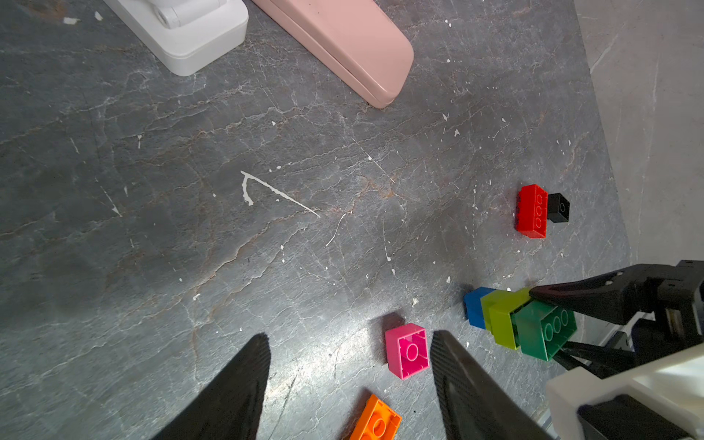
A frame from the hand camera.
Prompt: Which side of the photo, bottom or top, should a crop start from so that the black brick located at column 560, row 208 disappears before the pink brick located at column 407, row 351?
Response: top

Prompt: If the black brick located at column 560, row 208 rolls and bumps the orange brick located at column 374, row 420, does the orange brick located at column 374, row 420 get pushed left or right as the camera sees it?
Response: left

Prompt: Were the wrist camera rolled upside down about its lens axis, would the black brick located at column 560, row 208 show up to the right or left of the orange brick located at column 374, row 420?
Response: left

Prompt: Suppose the pink brick located at column 407, row 351 leans over sideways onto the red brick located at column 530, row 211. Which side of the pink brick located at column 407, row 351 should be propped, left or right, camera's view?
Response: right

